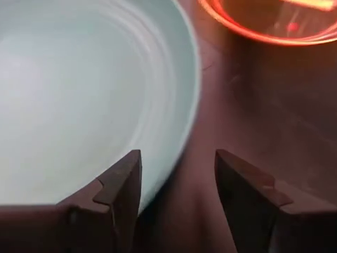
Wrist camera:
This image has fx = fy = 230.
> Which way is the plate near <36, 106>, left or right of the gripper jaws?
left
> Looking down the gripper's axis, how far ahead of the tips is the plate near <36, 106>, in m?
approximately 0.051 metres
